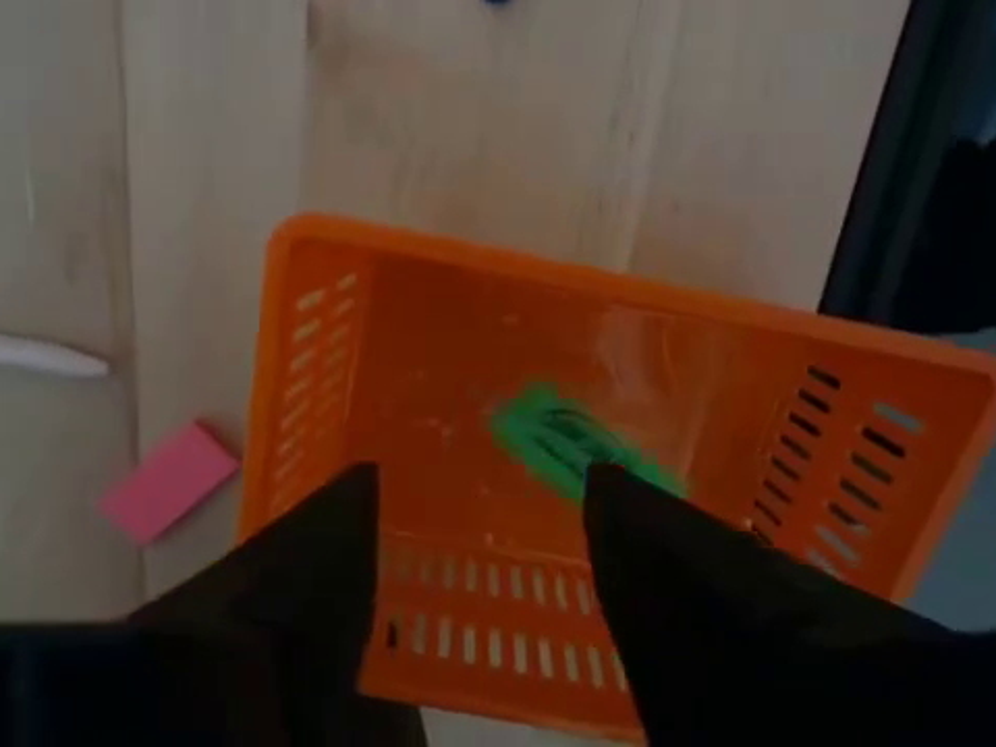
In camera-relative terms, what left/right, up/down and forward/back movement carries the green eraser near (552, 436) to the position of the pink eraser near (187, 465)?
[a] right by 4.4 inches, down by 0.4 inches, forward by 0.7 inches
[b] left by 4.4 inches, down by 0.4 inches, forward by 0.7 inches
[b]
Estimate the width of the pink eraser near (187, 465): is it below 1.5 inches?
[a] No
[b] Yes
[b]
